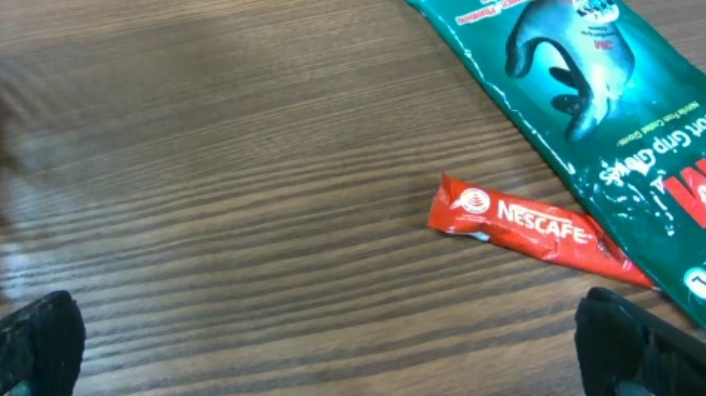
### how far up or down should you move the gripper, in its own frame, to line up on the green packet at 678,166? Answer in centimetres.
Down by 5.3 cm

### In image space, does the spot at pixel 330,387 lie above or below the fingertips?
Below

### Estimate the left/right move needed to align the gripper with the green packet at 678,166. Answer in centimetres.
Right by 19.0 cm

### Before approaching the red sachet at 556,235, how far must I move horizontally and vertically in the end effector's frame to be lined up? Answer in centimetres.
Right by 11.5 cm and down by 7.6 cm

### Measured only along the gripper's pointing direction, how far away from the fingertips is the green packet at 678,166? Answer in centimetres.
Approx. 16.0 cm

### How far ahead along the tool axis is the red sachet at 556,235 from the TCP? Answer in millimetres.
Approx. 129 mm

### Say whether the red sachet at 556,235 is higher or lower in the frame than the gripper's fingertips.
Higher

